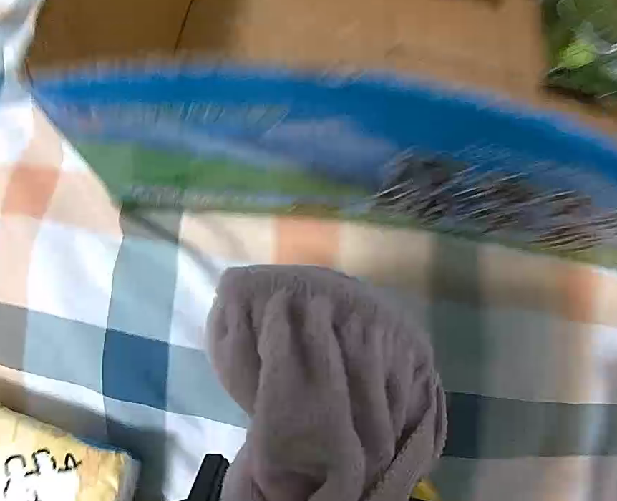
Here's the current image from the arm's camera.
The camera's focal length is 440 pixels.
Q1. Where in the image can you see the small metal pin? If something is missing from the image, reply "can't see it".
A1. can't see it

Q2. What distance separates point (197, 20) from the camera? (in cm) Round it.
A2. 18

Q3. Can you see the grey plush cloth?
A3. yes

